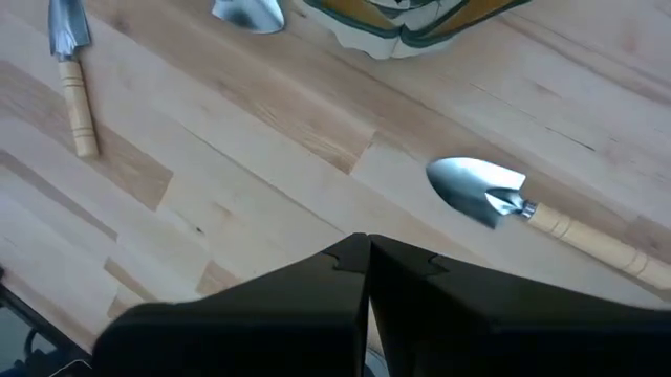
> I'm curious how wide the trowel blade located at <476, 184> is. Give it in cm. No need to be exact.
approx. 4 cm
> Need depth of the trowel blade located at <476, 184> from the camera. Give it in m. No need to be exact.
approx. 0.26 m
